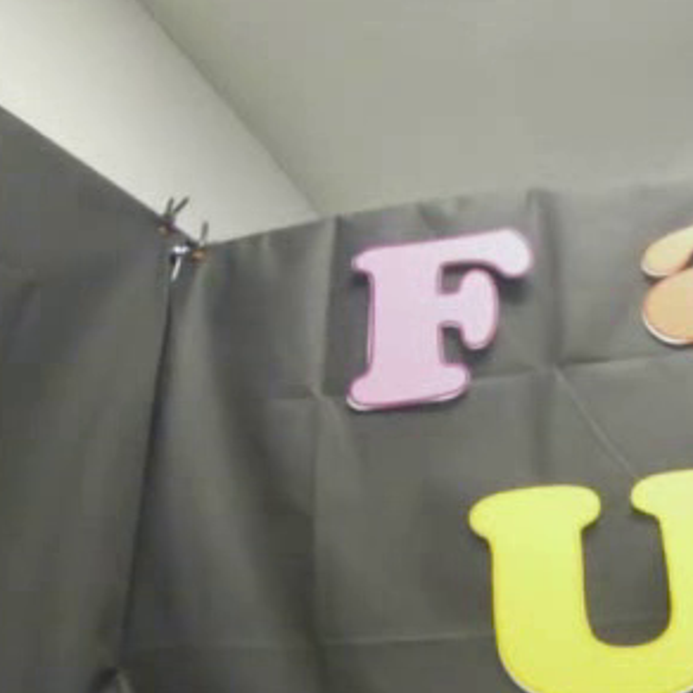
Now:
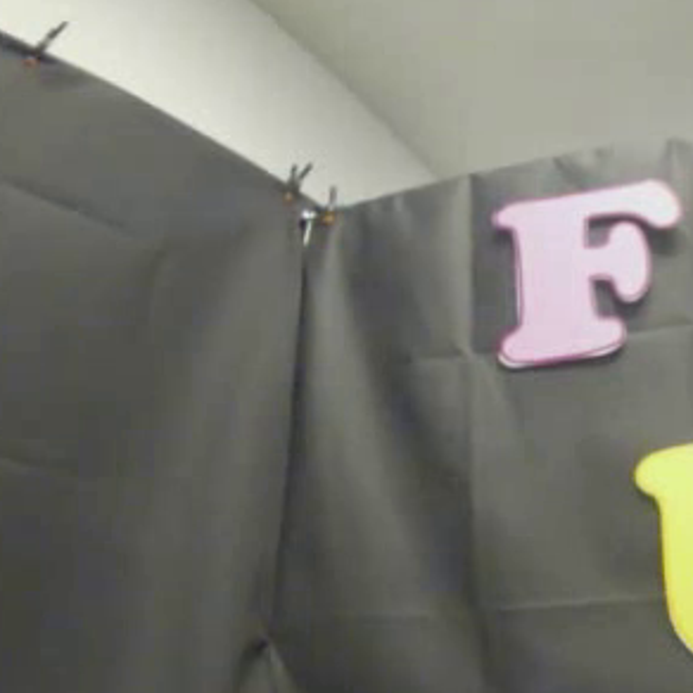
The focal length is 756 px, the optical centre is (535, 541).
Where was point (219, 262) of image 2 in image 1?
[88, 296]
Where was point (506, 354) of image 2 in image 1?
[353, 397]
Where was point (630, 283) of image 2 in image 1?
[476, 330]
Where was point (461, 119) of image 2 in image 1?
[347, 153]
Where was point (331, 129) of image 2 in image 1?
[214, 161]
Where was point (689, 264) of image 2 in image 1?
[535, 313]
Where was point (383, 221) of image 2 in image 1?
[249, 260]
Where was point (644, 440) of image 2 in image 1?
[479, 483]
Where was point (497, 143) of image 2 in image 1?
[375, 180]
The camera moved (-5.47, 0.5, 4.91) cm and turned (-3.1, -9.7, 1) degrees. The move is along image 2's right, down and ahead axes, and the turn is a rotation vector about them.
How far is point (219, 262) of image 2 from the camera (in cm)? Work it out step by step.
In image 1: (88, 296)
Lens distortion: too large to triangulate
Estimated depth ≈ 121.5 cm
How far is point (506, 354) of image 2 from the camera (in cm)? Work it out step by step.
In image 1: (353, 397)
Lens distortion: too large to triangulate
Estimated depth ≈ 119.1 cm
